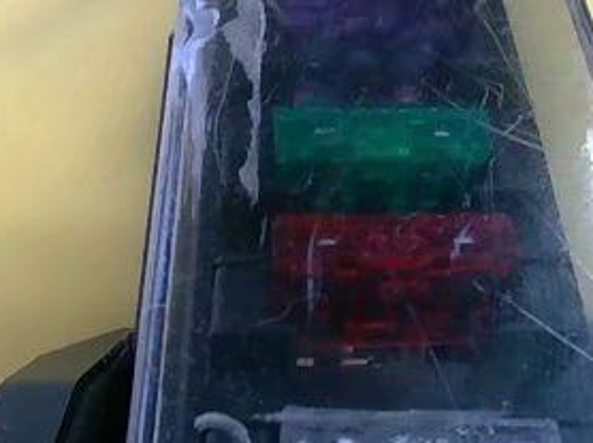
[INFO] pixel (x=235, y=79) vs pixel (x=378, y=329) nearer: pixel (x=378, y=329)
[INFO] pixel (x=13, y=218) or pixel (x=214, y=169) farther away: pixel (x=13, y=218)
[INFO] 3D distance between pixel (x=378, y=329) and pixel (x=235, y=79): 0.034 m
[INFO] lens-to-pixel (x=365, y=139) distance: 0.083 m
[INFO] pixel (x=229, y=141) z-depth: 0.084 m
